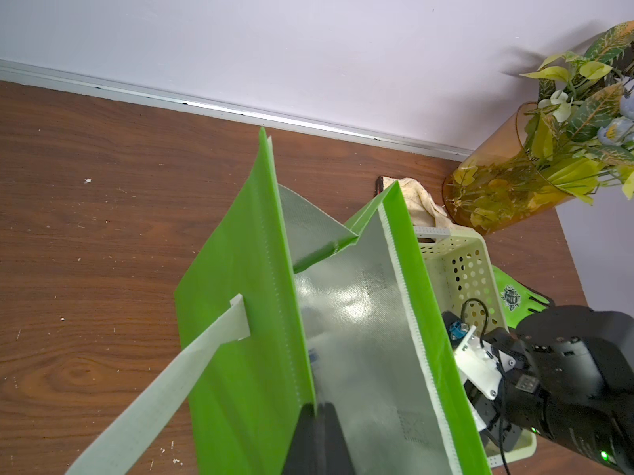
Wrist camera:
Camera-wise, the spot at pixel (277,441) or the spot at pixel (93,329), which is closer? the spot at pixel (277,441)
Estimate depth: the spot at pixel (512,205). 0.469 metres
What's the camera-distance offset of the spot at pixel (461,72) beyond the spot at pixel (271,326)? 0.361 metres
